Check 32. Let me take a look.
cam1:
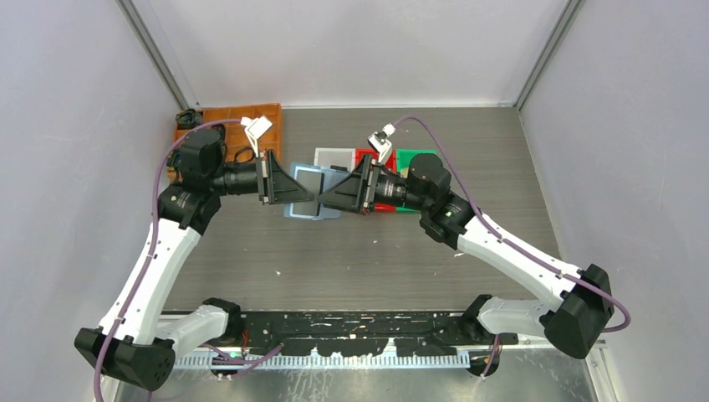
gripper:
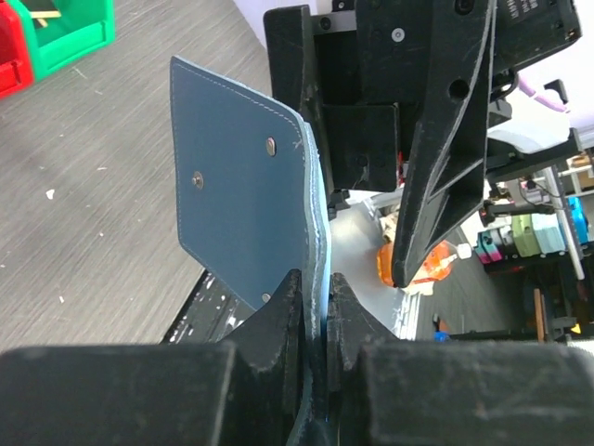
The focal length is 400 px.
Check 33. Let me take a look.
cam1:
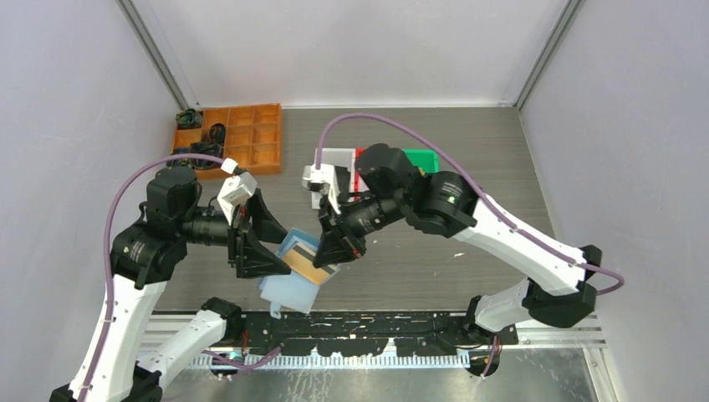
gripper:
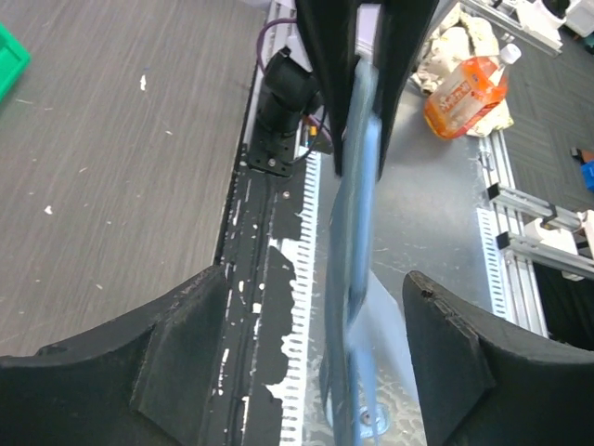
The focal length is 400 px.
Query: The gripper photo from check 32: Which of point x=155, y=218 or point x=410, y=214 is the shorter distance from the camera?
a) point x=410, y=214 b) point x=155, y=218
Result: a
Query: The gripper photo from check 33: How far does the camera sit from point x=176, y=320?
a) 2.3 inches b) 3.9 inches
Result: b
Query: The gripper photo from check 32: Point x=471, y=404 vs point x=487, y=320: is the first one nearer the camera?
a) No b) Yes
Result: b
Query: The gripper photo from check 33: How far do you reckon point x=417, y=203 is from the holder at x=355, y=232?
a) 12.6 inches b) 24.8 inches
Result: b
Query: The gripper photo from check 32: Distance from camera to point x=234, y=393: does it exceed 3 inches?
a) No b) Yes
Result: a
